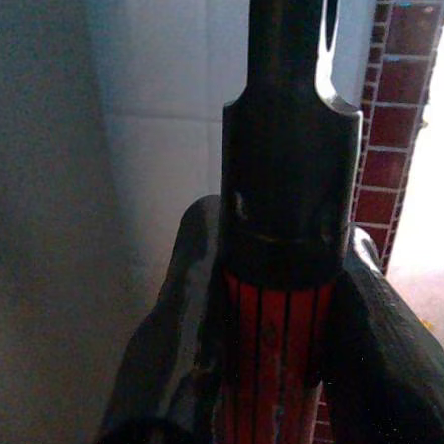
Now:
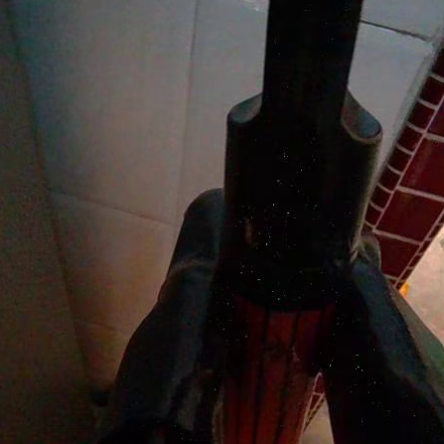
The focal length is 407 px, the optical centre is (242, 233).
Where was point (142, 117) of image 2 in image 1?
hidden
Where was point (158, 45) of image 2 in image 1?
[192, 171]
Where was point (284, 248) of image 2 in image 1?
moved
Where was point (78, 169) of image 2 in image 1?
[147, 253]
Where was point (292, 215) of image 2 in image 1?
moved
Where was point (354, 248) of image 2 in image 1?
on the gripper
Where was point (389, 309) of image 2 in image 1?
on the gripper
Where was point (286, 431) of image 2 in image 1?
on the gripper
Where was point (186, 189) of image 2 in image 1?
hidden
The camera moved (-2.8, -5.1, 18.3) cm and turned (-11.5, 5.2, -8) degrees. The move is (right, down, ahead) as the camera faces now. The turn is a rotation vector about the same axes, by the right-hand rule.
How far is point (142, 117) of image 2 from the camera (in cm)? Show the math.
Same point in image 1: hidden, so can't triangulate
Estimated depth ≈ 34.8 cm
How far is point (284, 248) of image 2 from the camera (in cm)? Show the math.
Same point in image 1: it moved, so can't triangulate
Estimated depth ≈ 6.5 cm
